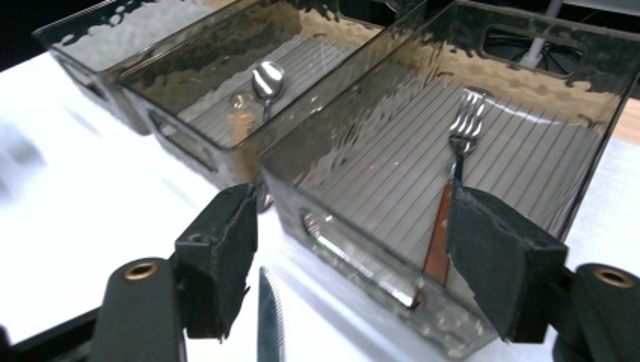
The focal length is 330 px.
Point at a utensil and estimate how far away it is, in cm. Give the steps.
Pixel: (267, 80)
Opposite edges: (254, 92), (281, 92)
Size in the image = 281 - 254 = 27 px
Real size ≈ 2.9 cm
Distance = focal length × real size / size in the image = 330 × 2.9 / 27 = 35.4 cm
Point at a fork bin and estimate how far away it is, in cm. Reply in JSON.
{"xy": [356, 168], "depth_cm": 28.4}
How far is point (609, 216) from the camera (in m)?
0.234
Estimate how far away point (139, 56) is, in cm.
29.9
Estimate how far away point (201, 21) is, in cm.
33.2
